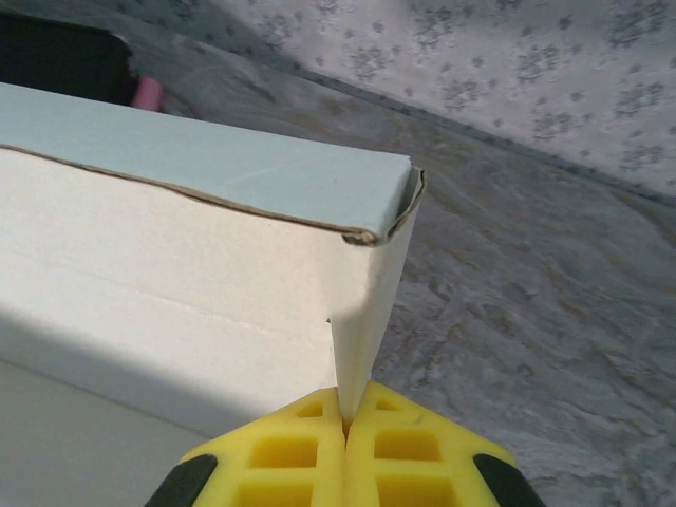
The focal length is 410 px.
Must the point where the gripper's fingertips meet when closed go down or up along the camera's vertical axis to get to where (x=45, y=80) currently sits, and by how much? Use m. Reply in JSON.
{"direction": "up", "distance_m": 0.185}

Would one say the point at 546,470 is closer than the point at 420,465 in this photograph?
No

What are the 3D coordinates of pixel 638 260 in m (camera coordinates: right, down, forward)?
(0.337, 0.007, 0.461)

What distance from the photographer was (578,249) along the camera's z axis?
453 mm

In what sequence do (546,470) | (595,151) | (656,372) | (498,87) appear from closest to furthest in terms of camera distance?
(546,470), (656,372), (498,87), (595,151)

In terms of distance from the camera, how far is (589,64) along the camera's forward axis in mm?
421

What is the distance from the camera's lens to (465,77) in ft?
1.537

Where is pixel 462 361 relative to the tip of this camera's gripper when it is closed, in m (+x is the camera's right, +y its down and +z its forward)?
(0.109, 0.061, 0.275)

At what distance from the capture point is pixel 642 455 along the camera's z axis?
356mm

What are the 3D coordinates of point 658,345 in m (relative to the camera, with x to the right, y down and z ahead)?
(0.322, 0.093, 0.412)

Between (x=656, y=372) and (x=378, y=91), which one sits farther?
(x=378, y=91)

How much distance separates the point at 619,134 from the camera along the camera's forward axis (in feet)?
1.561

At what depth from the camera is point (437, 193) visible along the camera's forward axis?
1.497 feet

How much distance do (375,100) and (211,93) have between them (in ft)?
0.643

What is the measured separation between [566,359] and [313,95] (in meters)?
0.396

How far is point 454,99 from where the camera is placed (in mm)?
496

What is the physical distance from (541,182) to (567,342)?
0.653ft

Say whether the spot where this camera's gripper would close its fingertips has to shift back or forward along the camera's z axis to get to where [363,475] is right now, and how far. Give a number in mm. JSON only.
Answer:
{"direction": "back", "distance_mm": 35}

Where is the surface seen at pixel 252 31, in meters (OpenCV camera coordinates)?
(-0.104, -0.268, 0.493)

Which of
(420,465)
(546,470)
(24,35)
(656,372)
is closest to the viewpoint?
(420,465)

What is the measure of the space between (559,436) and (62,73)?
0.536 meters

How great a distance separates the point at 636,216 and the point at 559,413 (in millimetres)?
283

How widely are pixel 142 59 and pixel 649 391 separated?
2.093 ft

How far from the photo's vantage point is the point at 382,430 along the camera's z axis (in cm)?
7.2

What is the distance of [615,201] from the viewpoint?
19.66 inches

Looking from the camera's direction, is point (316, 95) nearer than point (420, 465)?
No

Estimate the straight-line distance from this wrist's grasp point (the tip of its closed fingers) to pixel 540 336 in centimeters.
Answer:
36.0
